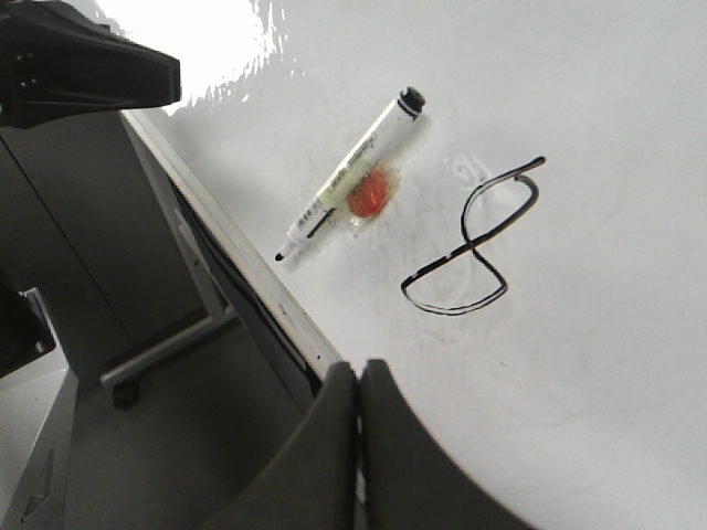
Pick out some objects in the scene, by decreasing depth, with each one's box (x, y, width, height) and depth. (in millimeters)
red wrapped candy: [347, 167, 45, 52], 312 mm
white marker: [275, 87, 150, 174], 283 mm

